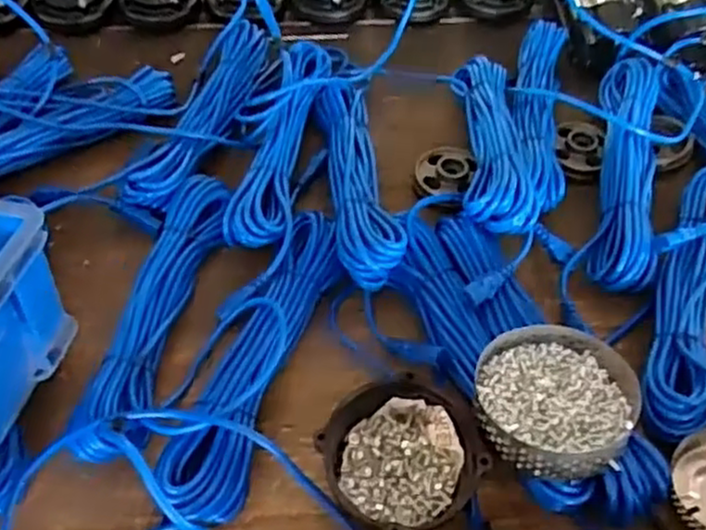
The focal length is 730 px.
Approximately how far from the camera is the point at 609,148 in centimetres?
89.0

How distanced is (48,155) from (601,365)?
2.239 ft

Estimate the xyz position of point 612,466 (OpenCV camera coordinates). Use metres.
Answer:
(0.208, 0.162, 0.583)

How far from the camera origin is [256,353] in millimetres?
695

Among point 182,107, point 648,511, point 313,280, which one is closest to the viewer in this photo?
point 648,511

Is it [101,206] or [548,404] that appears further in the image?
[101,206]

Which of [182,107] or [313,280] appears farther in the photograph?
[182,107]

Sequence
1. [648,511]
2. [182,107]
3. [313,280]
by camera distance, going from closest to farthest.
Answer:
[648,511] → [313,280] → [182,107]

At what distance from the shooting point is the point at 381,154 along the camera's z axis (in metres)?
0.966

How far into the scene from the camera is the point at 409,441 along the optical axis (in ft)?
2.156

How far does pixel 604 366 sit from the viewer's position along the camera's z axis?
654 millimetres

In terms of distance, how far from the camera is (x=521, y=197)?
2.514 ft

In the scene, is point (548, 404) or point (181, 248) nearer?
point (548, 404)

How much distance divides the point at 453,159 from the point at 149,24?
1.799 ft

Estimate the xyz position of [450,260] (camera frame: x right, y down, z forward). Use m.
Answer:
(0.105, -0.004, 0.783)

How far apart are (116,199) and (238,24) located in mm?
347

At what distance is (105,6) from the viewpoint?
113.5 cm

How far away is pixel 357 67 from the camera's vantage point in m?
1.048

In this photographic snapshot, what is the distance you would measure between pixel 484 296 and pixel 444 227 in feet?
0.367

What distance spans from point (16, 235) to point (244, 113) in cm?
42.6

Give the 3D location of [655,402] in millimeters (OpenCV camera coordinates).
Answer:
(279, 127, 670)

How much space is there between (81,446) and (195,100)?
1.611 ft

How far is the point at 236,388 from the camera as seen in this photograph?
0.674 meters
